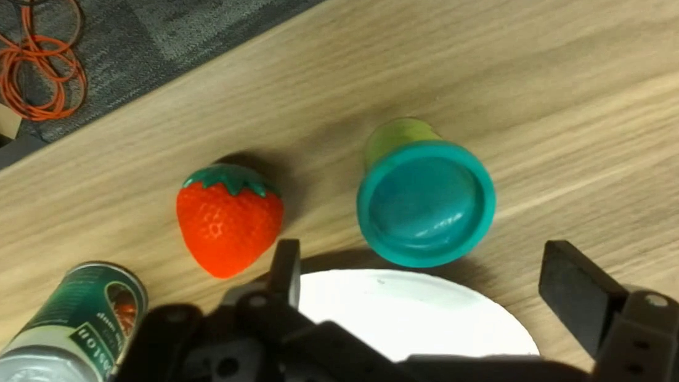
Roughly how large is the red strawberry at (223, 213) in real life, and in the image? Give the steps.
Physical size ≈ 4.5 cm
Edges: (188, 177), (262, 253)
Size in the image = √((262 - 188)² + (253 - 177)²) = 106 px
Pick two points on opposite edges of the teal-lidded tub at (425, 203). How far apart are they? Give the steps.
Physical size ≈ 5.1 cm
Edges: (379, 255), (455, 144)
Size in the image = √((455 - 379)² + (255 - 144)²) = 135 px
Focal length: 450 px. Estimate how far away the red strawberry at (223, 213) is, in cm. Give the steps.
Distance from the camera = focal length × physical size / size in the image = 450 × 4.5 / 106 = 19.1 cm
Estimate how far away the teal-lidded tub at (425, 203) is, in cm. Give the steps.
Distance from the camera = focal length × physical size / size in the image = 450 × 5.1 / 135 = 17.0 cm
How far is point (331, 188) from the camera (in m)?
0.222
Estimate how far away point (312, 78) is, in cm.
19.9
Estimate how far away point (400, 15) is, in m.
0.188
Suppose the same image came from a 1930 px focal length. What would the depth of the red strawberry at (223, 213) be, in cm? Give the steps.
Distance from the camera = focal length × physical size / size in the image = 1930 × 4.5 / 106 = 81.9 cm
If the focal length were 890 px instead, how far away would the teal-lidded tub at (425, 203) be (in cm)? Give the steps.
Distance from the camera = focal length × physical size / size in the image = 890 × 5.1 / 135 = 33.6 cm
